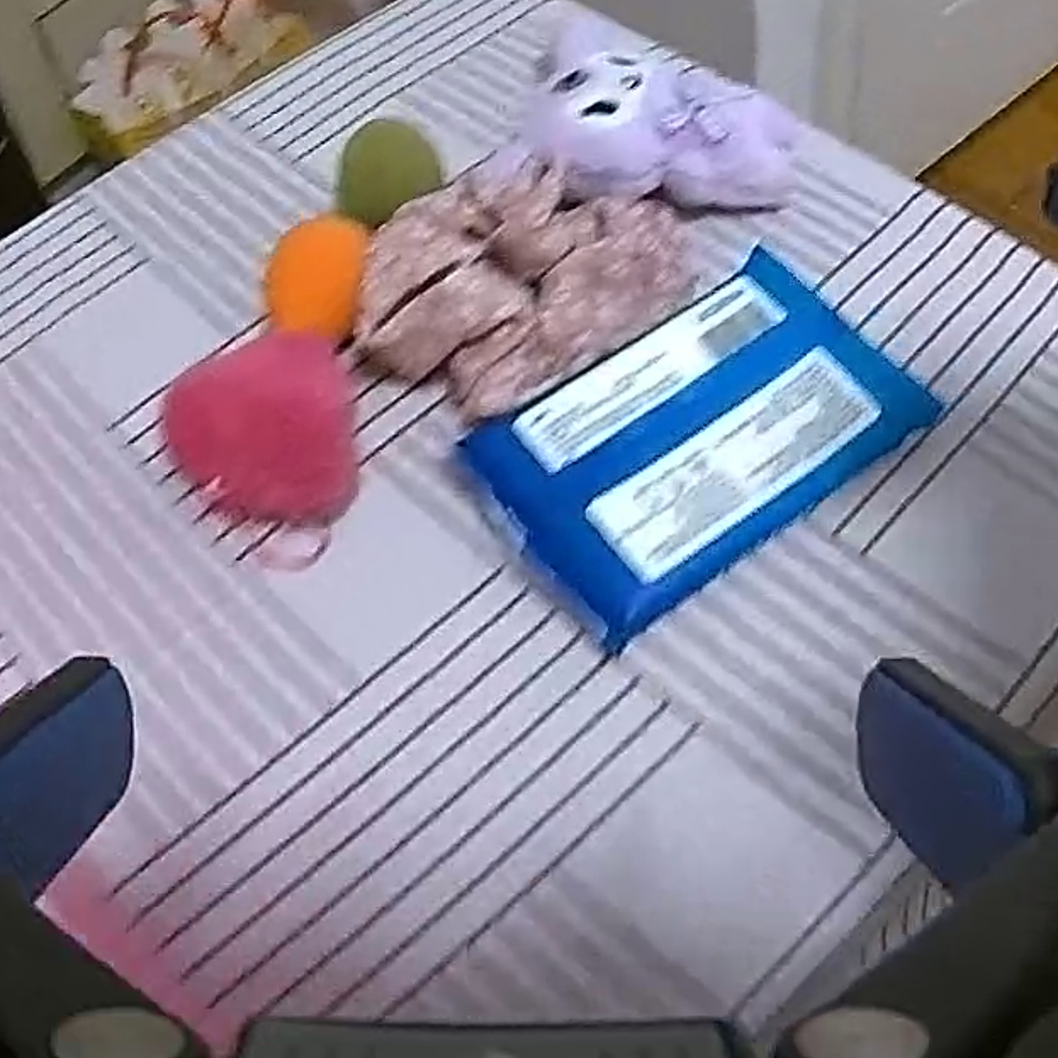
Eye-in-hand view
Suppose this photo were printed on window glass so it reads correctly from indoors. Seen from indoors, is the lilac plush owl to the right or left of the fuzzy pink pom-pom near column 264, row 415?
Right
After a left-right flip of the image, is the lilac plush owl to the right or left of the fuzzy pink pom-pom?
Left
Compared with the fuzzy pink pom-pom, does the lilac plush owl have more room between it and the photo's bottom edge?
Yes
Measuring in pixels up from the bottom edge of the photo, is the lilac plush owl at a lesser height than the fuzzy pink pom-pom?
No
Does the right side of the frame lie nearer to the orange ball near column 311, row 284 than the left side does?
No
